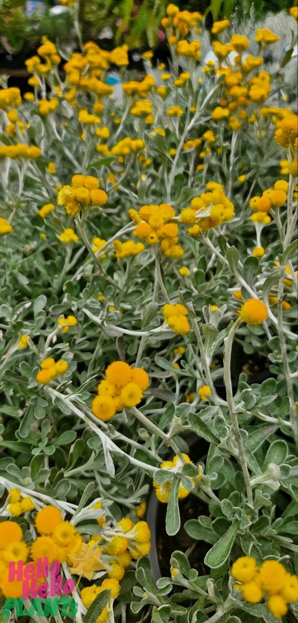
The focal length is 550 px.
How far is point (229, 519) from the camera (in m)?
0.369
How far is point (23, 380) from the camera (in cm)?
47.0
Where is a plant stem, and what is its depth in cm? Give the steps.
Location: (231, 407)
Edges: (236, 319), (250, 504)
Apparent span = √((250 - 236)² + (504 - 319)²) = 186 px
Physical span ≈ 11.3 cm
Depth = focal length · physical span / apparent span = 550 · 11.3 / 186 = 33.4 cm
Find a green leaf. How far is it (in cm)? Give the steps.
Location: (173, 509)
Edges: (171, 536), (175, 475)
Apparent span = √((175 - 171)² + (536 - 475)²) = 61 px
Physical span ≈ 3.9 cm
Depth = focal length · physical span / apparent span = 550 · 3.9 / 61 = 35.2 cm
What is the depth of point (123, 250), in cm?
52.6
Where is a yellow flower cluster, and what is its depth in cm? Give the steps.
Location: (121, 544)
Edges: (108, 573), (132, 521)
Apparent span = √((132 - 108)² + (573 - 521)²) = 57 px
Physical span ≈ 3.9 cm
Depth = focal length · physical span / apparent span = 550 · 3.9 / 57 = 37.6 cm
